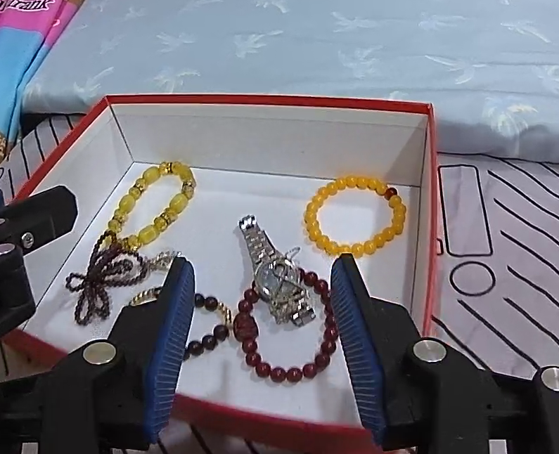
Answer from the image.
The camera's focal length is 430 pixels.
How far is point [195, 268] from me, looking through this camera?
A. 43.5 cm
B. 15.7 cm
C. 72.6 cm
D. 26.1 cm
D
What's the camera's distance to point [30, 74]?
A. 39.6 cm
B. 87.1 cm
A
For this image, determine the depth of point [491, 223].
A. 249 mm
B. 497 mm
A
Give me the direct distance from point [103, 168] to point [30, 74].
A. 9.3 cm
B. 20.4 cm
B
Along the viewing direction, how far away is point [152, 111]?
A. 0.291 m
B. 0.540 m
A
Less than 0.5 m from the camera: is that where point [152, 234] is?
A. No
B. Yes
B
